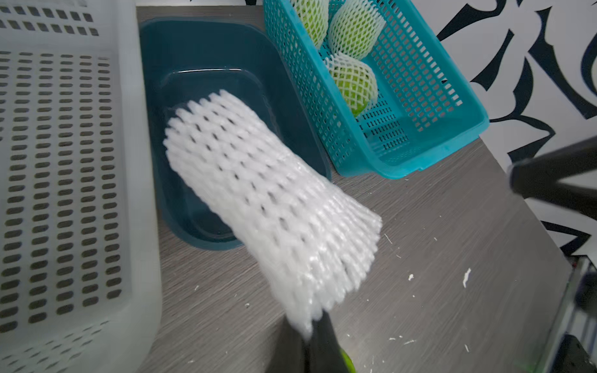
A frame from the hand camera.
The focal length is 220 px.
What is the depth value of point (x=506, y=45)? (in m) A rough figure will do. 0.45
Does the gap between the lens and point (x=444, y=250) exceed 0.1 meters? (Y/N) Y
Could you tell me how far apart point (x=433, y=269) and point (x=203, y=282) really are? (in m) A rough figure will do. 0.31
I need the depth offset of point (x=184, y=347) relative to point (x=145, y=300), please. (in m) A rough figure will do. 0.08
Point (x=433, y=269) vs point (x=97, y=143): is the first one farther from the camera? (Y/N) Y
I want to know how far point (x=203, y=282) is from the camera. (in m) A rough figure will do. 0.22
